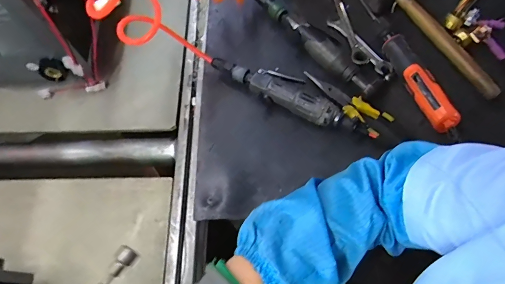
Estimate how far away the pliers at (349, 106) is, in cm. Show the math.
Edge pixels: (304, 72), (396, 139)
Real size parallel to the image plane ≈ 18.5 cm
Apparent size = sqrt((396 - 304)^2 + (139 - 72)^2) = 114 px
Focal length ≈ 350 px
Distance from the camera = focal length * real size / apparent size = 350 * 18.5 / 114 = 56.8 cm
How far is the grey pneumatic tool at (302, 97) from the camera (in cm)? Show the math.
Edge pixels: (236, 65), (373, 138)
Real size parallel to the image plane ≈ 24.9 cm
Apparent size = sqrt((373 - 236)^2 + (138 - 65)^2) = 155 px
Distance from the camera = focal length * real size / apparent size = 350 * 24.9 / 155 = 56.2 cm
